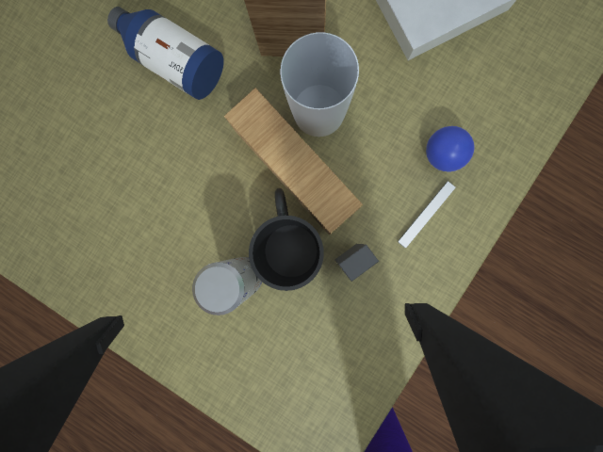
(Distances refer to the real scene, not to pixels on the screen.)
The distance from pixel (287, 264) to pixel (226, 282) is 13.7 cm.
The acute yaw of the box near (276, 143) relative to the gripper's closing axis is 51°.
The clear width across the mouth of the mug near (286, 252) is 7.6 cm.
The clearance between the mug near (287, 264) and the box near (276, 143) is 0.6 cm.
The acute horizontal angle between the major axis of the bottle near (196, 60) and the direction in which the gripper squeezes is 36°.
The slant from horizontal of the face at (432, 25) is 0°.
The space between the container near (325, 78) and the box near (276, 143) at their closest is 1.3 cm.
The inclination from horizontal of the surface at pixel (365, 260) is 0°.
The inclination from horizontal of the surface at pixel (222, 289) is 0°.
